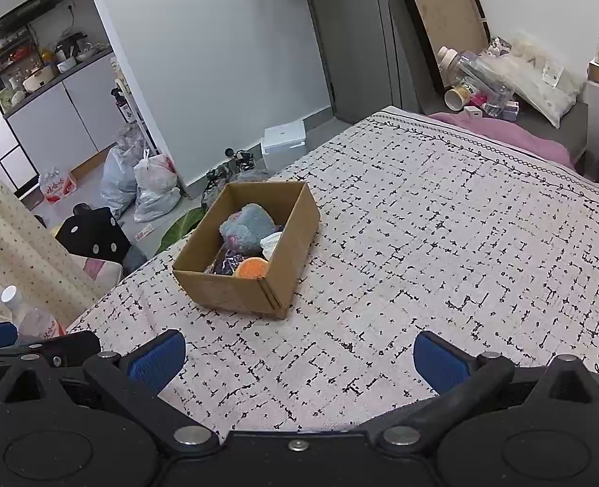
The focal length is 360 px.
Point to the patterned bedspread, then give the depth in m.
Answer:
[455,243], 0.510 m

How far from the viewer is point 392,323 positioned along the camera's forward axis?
0.436 metres

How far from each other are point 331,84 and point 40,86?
2.010 meters

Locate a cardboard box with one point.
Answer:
(236, 291)

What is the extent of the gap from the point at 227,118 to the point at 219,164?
0.231m

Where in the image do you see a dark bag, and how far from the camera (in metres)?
(228, 264), 0.535 metres

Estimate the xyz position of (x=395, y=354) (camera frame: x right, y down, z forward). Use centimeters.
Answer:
(11.6, 13.3, 40.5)

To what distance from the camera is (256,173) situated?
1443mm

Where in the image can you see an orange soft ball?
(252,268)

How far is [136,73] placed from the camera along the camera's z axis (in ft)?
4.105

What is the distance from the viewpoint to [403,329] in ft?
1.398

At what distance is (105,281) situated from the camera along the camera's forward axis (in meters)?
1.155

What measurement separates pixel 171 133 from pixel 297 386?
4.499 ft

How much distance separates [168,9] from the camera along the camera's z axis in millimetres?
1178

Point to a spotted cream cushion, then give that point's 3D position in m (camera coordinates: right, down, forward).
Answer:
(21, 257), at (-0.610, 0.029, 0.607)

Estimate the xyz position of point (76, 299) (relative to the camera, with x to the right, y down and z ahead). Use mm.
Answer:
(-545, 136, 742)

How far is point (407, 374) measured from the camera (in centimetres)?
38.3

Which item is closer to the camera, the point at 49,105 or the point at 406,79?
the point at 406,79

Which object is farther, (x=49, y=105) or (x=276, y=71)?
(x=49, y=105)

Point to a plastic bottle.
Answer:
(30, 314)

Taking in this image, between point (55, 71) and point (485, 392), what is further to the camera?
point (55, 71)

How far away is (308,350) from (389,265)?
0.565ft

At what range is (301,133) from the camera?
1576 millimetres
